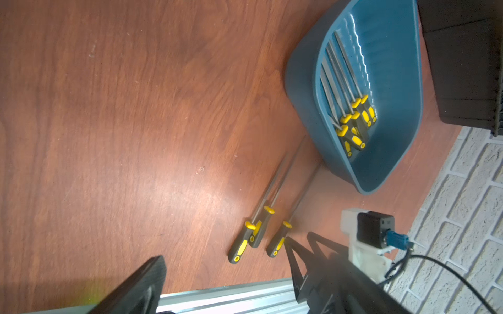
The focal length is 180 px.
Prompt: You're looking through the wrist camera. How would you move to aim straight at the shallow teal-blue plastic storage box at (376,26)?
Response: Right 16.7 centimetres, up 13.0 centimetres.

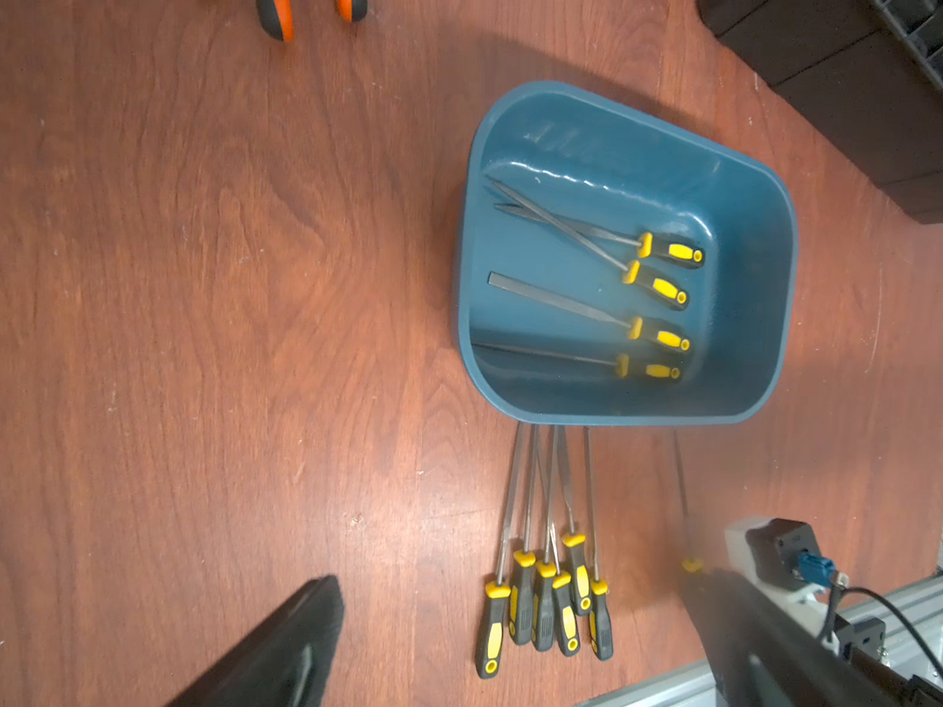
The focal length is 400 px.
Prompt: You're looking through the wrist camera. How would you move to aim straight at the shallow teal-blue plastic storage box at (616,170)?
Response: Right 6.2 centimetres, up 7.4 centimetres.

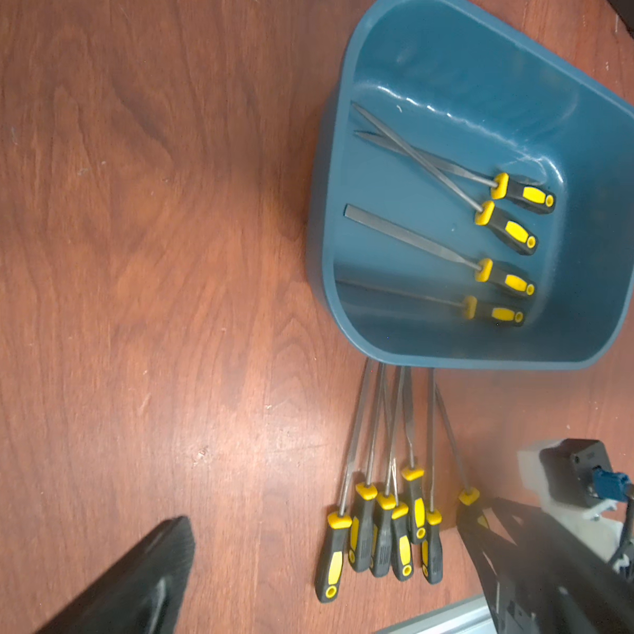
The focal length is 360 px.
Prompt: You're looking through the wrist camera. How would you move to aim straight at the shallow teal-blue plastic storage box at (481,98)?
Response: Right 7.9 centimetres, up 10.6 centimetres.

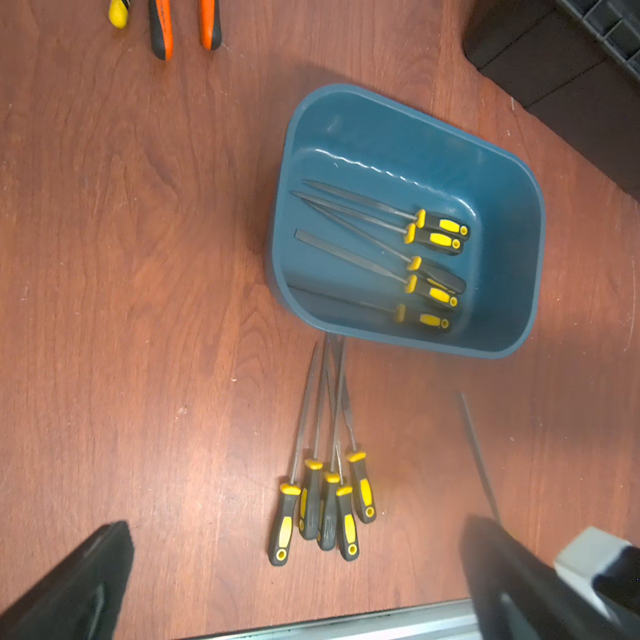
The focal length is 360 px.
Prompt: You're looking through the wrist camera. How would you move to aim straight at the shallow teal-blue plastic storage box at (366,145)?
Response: Right 5.8 centimetres, up 7.8 centimetres.

